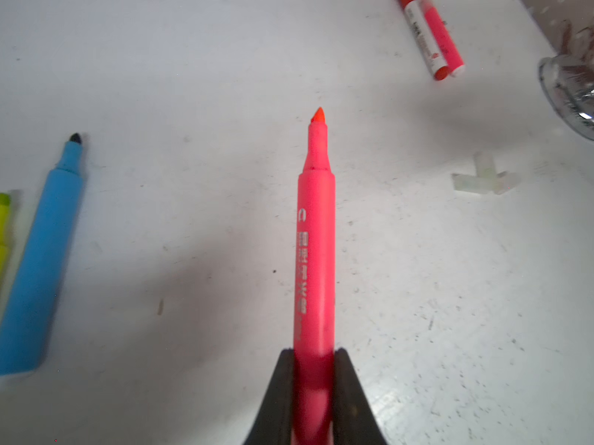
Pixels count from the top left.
Depth reading at the blue pen at pixel x=40, y=270? A rough figure will do. Don't use digits.
=> One hundred thirty-one millimetres.
What's the z-distance of the pink-red pen at pixel x=314, y=238 from the camera? A rough figure will do. Don't use digits.
=> Ninety millimetres.
Taking 300 millimetres as the threshold, is the point at x=586, y=62 beyond it from the camera?
=> Yep.
What distance separates the point at x=118, y=275 from the camera? A rough figure will do. Don't use digits.
=> One hundred forty-eight millimetres.
nearer the camera? the point at x=188, y=246 or the point at x=569, y=420
=> The point at x=188, y=246.
Is the point at x=407, y=284 in excess of 80 millimetres from the lens?
=> Yep.
If you measured from the camera, would the point at x=236, y=45 or the point at x=572, y=120 be closer?
=> The point at x=236, y=45.
